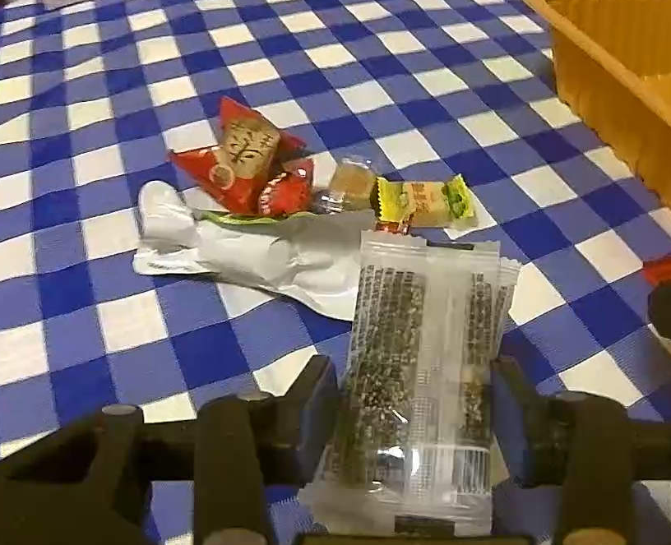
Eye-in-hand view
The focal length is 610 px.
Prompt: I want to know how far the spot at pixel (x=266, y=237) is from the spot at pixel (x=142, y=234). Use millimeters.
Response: approx 73 mm

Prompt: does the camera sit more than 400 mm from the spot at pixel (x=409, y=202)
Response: No.

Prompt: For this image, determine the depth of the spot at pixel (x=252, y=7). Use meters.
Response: Estimated at 0.440 m.

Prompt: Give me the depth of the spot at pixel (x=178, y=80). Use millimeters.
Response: It's roughly 374 mm from the lens.

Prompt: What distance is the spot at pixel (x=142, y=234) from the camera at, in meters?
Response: Maybe 0.286 m.

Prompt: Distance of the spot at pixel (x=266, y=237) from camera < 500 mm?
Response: Yes.

